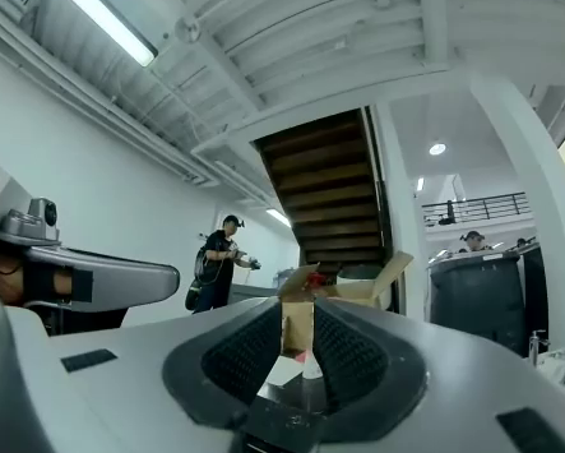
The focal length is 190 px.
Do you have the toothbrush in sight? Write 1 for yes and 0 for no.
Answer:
0
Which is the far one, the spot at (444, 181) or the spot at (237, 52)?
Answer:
The spot at (444, 181)
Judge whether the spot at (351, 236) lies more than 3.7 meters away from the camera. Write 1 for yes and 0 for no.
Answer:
0
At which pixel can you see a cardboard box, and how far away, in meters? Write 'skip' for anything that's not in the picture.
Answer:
(308, 313), 0.9 meters
